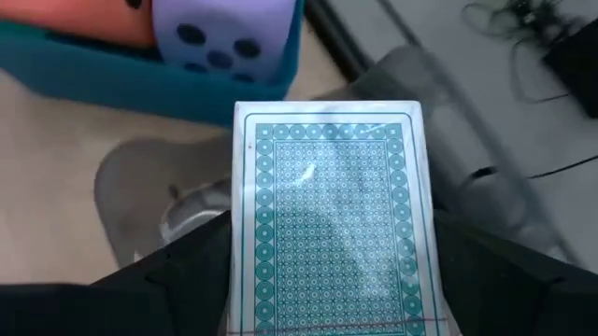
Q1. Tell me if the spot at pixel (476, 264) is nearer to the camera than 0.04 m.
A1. No

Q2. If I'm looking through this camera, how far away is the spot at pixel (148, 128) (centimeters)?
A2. The spot at pixel (148, 128) sits about 21.1 cm away.

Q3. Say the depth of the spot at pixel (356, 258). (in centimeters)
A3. The depth is 9.2 cm.

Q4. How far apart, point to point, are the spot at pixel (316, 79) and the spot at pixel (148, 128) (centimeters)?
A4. My estimate is 13.8 cm.

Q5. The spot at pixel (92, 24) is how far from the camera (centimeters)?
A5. Roughly 15.5 cm from the viewpoint.

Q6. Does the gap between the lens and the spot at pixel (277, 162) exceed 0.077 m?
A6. Yes

